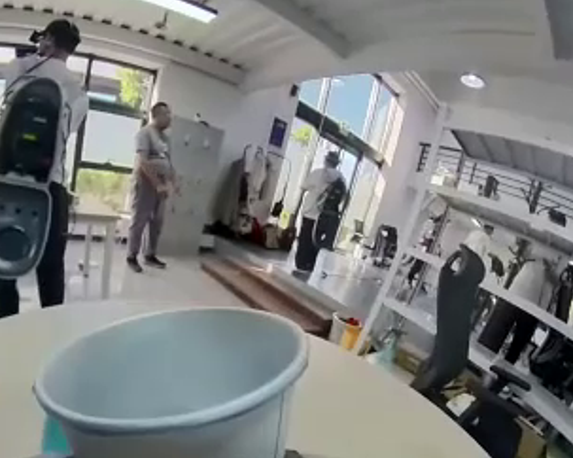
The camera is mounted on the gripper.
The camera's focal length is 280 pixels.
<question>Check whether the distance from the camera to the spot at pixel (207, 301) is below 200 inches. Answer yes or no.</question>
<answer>yes</answer>
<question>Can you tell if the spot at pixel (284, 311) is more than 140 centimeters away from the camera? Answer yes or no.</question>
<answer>yes</answer>
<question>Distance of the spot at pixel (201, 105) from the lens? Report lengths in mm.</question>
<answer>approx. 4103 millimeters</answer>
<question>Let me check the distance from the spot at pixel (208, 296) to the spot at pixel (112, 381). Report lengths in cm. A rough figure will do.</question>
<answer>approx. 291 centimeters</answer>
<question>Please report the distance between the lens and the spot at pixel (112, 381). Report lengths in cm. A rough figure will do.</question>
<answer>approx. 7 centimeters</answer>
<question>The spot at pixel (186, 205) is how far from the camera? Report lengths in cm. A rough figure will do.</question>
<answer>approx. 380 centimeters</answer>
